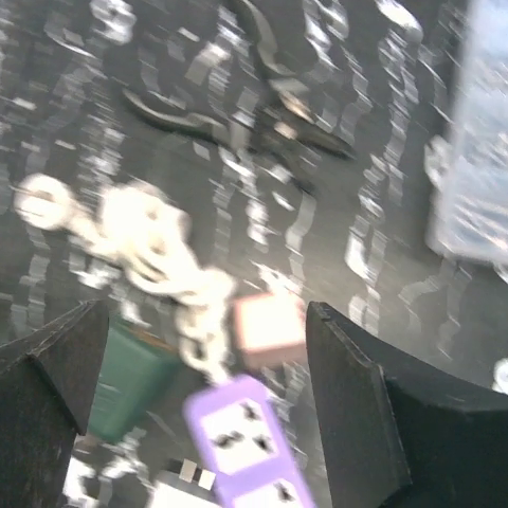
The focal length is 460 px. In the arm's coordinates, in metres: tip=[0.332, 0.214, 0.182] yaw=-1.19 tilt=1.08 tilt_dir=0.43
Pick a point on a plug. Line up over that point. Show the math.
Plug: pixel (271, 344)
Where the gripper would land: (237, 333)
Error right in the picture ≈ 0.022 m
Error up in the picture ≈ -0.008 m
Picture right, in the arm's axes = (cos(yaw), sin(yaw)) = (cos(-1.19), sin(-1.19)) = (0.372, -0.928)
Picture up, in the arm's axes = (-sin(yaw), cos(yaw)) = (0.928, 0.372)
Move = error right × picture right + error up × picture up = 0.022 × (0.372, -0.928) + (-0.008) × (0.928, 0.372) = (0.001, -0.023) m
New position = tip + move = (0.332, 0.214) + (0.001, -0.023) = (0.333, 0.191) m
Distance to move = √(0.001² + (-0.023)²) = 0.023 m
Lined up before the move (within 0.02 m)? 0.023 ≥ 0.02, so no
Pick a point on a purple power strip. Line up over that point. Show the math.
Purple power strip: pixel (231, 417)
Where the gripper would land: (237, 333)
Error right in the picture ≈ -0.003 m
Error up in the picture ≈ -0.050 m
Picture right, in the arm's axes = (cos(yaw), sin(yaw)) = (cos(-1.19), sin(-1.19)) = (0.372, -0.928)
Picture up, in the arm's axes = (-sin(yaw), cos(yaw)) = (0.928, 0.372)
Move = error right × picture right + error up × picture up = -0.003 × (0.372, -0.928) + (-0.050) × (0.928, 0.372) = (-0.048, -0.016) m
New position = tip + move = (0.332, 0.214) + (-0.048, -0.016) = (0.284, 0.198) m
Distance to move = √((-0.048)² + (-0.016)²) = 0.051 m
Lined up before the move (within 0.02 m)? 0.051 ≥ 0.02, so no
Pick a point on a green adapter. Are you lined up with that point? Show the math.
Green adapter: pixel (141, 362)
Where the gripper would land: (237, 333)
Error right in the picture ≈ -0.050 m
Error up in the picture ≈ -0.017 m
Picture right, in the arm's axes = (cos(yaw), sin(yaw)) = (cos(-1.19), sin(-1.19)) = (0.372, -0.928)
Picture up, in the arm's axes = (-sin(yaw), cos(yaw)) = (0.928, 0.372)
Move = error right × picture right + error up × picture up = -0.050 × (0.372, -0.928) + (-0.017) × (0.928, 0.372) = (-0.034, 0.040) m
New position = tip + move = (0.332, 0.214) + (-0.034, 0.040) = (0.298, 0.254) m
Distance to move = √((-0.034)² + 0.040²) = 0.052 m
Lined up (within 0.02 m)? 0.052 ≥ 0.02, so no
